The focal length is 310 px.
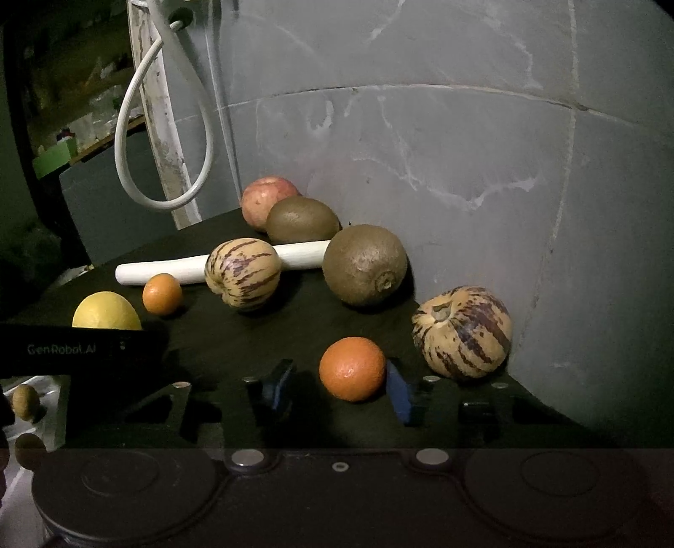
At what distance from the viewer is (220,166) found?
57.8 cm

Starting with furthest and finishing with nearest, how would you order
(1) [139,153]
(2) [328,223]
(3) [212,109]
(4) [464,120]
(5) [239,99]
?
(1) [139,153] → (3) [212,109] → (5) [239,99] → (2) [328,223] → (4) [464,120]

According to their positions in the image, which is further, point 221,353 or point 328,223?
point 328,223

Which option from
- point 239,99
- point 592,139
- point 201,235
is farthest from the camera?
point 239,99

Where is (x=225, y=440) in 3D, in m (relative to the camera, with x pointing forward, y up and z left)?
(0.063, -0.035, 0.026)

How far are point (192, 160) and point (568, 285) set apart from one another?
64.6cm

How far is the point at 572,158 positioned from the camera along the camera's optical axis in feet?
0.301

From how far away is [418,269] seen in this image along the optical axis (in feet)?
0.697

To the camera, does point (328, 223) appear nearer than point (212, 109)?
Yes

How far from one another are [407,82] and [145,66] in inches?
18.37

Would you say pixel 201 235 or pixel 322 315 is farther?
pixel 201 235

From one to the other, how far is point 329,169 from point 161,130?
1.540 ft

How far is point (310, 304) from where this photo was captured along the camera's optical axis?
0.759 ft

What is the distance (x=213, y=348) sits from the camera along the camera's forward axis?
0.203 metres

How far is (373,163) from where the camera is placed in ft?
0.679

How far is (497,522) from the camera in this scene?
3.5cm

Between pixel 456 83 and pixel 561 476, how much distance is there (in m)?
0.156

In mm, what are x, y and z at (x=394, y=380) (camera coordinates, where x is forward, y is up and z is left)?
(121, -37, -21)

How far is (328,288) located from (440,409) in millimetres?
167

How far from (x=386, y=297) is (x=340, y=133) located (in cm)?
13.0

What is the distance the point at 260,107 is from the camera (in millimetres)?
338

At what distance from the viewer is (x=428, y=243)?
0.636 ft

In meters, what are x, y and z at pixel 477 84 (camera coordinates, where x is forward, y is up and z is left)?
(0.112, 0.092, -0.062)
